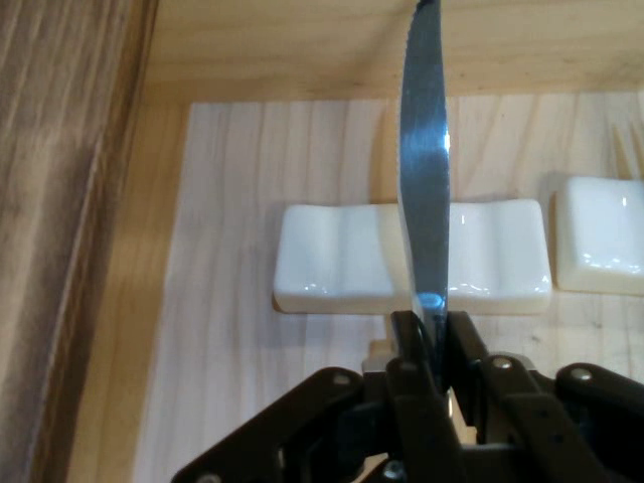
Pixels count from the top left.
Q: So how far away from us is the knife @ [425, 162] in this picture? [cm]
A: 17.3 centimeters.
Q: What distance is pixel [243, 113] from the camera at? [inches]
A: 11.7 inches.
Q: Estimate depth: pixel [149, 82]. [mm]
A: 287 millimeters.
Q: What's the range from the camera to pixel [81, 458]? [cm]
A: 24.4 centimeters.
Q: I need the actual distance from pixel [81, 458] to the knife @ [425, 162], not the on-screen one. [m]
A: 0.180 meters.
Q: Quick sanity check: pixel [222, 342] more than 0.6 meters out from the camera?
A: No.
